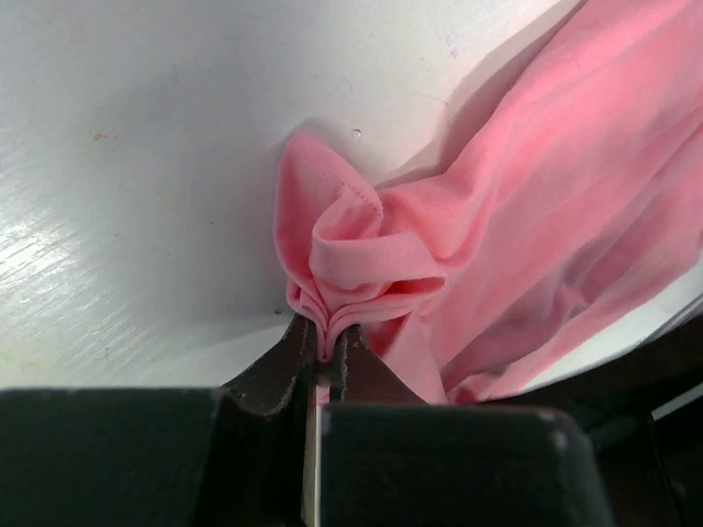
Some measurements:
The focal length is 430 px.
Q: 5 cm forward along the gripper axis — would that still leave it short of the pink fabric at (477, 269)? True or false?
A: False
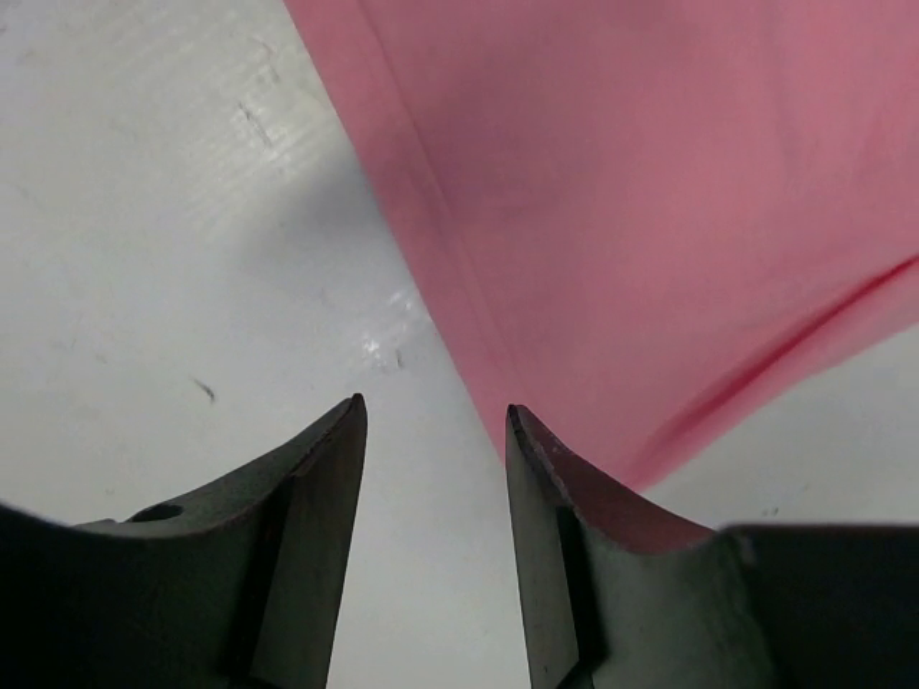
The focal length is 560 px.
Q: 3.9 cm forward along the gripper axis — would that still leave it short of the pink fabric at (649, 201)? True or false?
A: True
